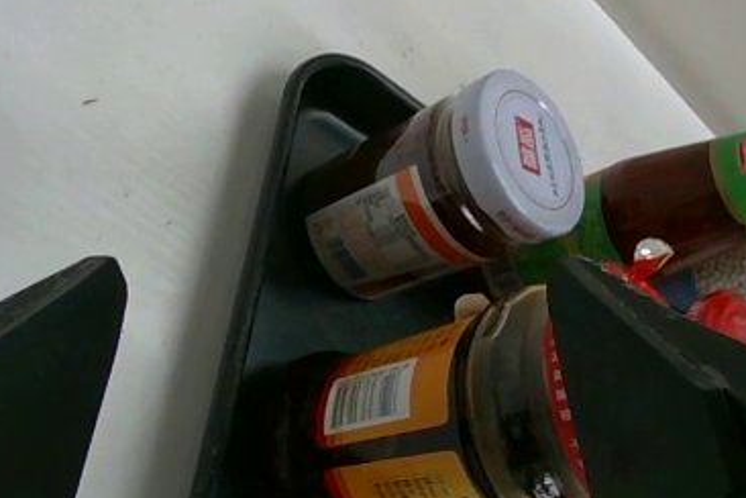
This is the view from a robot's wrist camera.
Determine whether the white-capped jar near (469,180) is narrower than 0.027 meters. nope
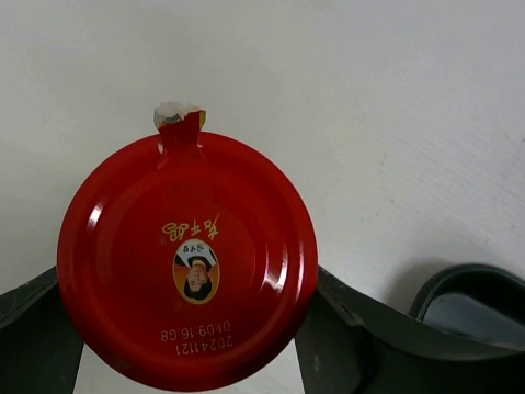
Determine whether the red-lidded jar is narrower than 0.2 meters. yep
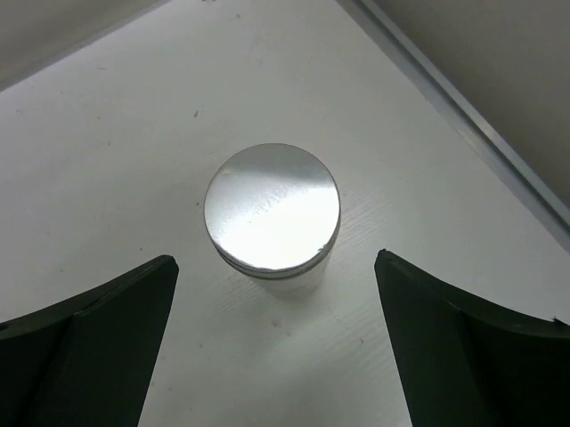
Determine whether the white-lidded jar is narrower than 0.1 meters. yep
